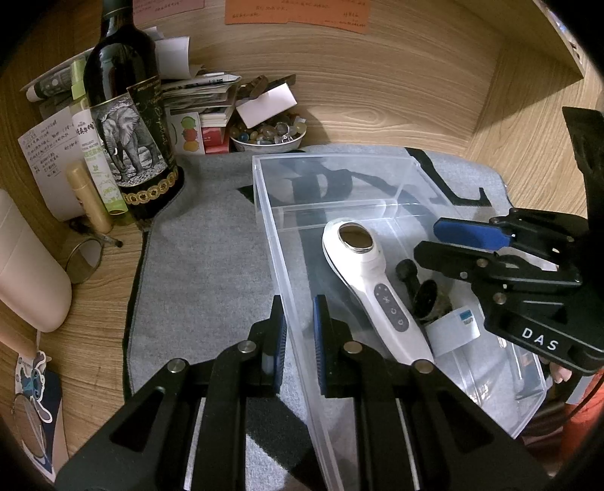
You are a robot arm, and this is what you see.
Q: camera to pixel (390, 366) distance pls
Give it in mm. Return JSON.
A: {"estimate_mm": 71}
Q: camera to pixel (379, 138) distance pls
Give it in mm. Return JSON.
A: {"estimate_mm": 392}
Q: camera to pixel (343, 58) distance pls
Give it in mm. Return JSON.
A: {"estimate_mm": 268}
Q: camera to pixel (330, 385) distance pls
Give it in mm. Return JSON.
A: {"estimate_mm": 64}
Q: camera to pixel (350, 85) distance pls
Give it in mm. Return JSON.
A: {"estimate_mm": 307}
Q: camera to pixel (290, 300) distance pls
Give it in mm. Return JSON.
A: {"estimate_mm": 107}
